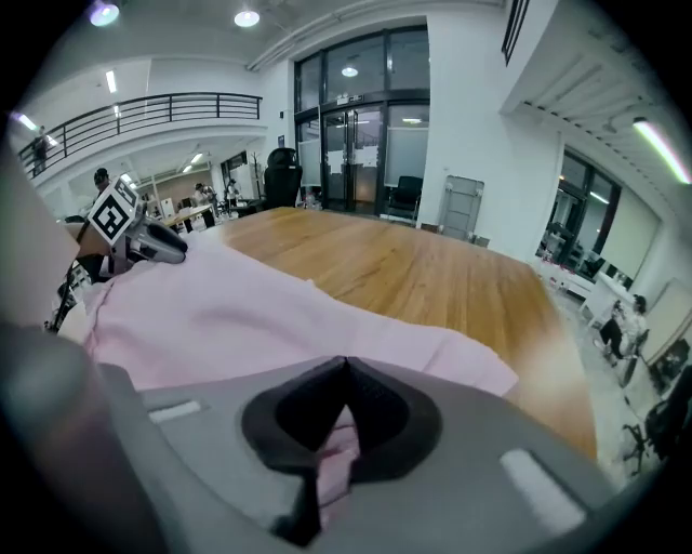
Q1. Camera distance of pixel (417, 185), in feet? Just the number.
A1. 9.2

Q2. Pixel (347, 152) vs pixel (251, 202), which is nearer the lens?
A2. pixel (251, 202)

Q3. If you measured from the camera, would pixel (346, 337) or pixel (281, 276) be closer?
A3. pixel (346, 337)

